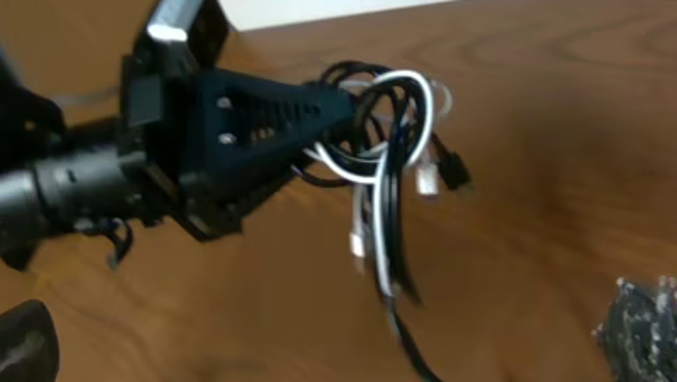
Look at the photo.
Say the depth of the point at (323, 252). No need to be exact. 60 centimeters.
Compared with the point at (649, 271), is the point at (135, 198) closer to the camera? Yes.
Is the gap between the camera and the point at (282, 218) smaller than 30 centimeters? No.
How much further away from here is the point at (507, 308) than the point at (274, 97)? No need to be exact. 18 centimeters.
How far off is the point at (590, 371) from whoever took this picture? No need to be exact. 39 centimeters.
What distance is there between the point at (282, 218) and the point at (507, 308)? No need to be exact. 31 centimeters.
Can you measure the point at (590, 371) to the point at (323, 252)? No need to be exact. 29 centimeters.
